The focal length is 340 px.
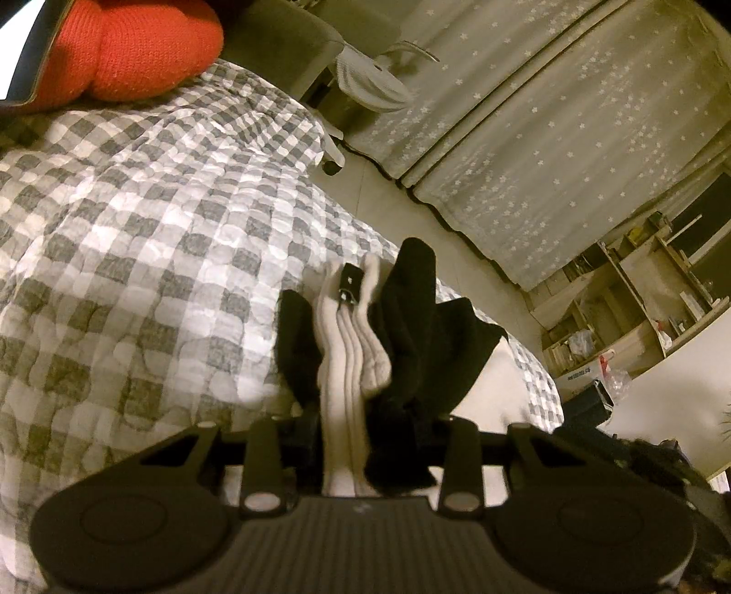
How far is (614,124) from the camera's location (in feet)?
4.111

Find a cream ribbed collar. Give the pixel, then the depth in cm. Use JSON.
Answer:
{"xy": [346, 338], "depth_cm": 14.6}

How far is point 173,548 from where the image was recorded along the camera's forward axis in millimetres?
43

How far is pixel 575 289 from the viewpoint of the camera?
1939 millimetres

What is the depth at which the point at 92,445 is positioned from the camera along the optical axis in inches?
3.52

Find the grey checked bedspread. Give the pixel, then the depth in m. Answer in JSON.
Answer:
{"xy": [160, 228], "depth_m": 0.157}

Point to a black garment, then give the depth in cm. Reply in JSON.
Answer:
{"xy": [420, 329], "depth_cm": 15.6}

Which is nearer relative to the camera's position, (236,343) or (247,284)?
(236,343)

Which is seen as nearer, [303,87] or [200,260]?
[200,260]

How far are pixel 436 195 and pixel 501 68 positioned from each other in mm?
795

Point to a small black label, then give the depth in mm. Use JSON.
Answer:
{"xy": [349, 283], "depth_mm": 170}

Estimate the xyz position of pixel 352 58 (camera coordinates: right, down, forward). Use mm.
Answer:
(-28, -860, 868)

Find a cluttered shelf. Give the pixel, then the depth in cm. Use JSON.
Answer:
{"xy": [639, 302], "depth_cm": 142.6}

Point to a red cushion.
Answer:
[137,50]

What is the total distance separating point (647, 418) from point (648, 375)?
247 mm

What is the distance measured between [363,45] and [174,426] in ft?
5.137

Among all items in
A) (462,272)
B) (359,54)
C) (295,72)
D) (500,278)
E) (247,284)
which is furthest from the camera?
(500,278)

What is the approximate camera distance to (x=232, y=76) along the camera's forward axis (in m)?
0.349

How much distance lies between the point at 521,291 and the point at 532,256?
366mm

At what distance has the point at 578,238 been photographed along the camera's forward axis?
1.809m

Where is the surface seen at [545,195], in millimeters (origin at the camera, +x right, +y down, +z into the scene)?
(1037, -720, 1637)

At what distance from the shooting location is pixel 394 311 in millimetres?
157

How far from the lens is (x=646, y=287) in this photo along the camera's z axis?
5.606ft
